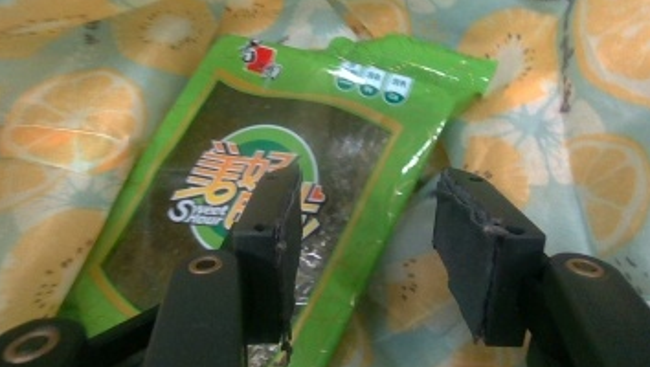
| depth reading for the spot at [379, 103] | 14.0 cm |
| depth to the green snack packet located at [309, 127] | 14.6 cm |
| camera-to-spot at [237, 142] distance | 15.2 cm |
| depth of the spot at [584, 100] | 10.6 cm |
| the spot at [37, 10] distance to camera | 11.9 cm |
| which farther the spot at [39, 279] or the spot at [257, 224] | the spot at [39, 279] |
